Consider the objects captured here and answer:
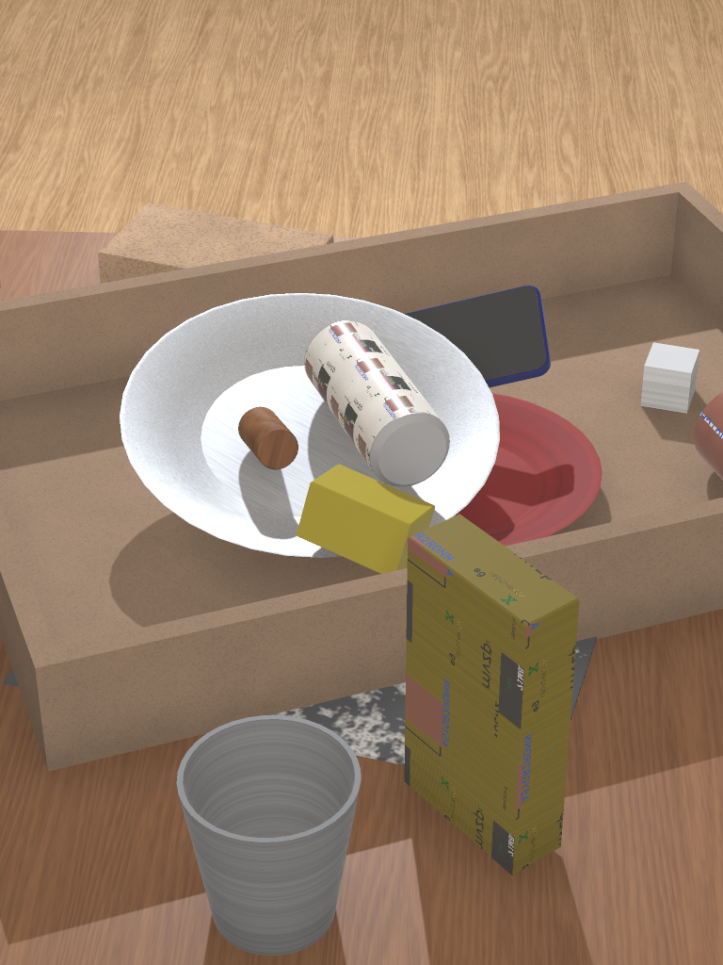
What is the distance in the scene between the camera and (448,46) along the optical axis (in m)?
4.079

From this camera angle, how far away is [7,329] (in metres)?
1.410

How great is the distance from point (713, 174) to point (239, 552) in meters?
2.487

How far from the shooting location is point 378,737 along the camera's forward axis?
114.7cm

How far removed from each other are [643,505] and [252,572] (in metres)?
0.264

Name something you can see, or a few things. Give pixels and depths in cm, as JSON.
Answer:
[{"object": "cylinder", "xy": [268, 438], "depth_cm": 127.4}, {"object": "plate", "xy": [267, 370], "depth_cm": 137.4}]

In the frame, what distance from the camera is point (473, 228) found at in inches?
59.05

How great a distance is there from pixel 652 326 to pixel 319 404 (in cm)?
30.7

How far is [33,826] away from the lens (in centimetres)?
109.2

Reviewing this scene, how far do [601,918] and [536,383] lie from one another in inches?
20.22

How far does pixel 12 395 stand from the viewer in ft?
4.725

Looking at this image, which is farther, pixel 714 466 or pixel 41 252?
pixel 41 252

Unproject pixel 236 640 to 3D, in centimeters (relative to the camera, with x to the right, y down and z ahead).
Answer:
(-6.9, 8.8, 112.3)

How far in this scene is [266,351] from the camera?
1.381 m

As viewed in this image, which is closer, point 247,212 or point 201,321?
point 201,321

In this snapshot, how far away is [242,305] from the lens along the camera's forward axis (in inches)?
54.72

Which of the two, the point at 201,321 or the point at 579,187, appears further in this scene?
the point at 579,187

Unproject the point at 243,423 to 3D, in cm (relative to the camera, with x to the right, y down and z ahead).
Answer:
(-7.6, -3.8, 130.5)
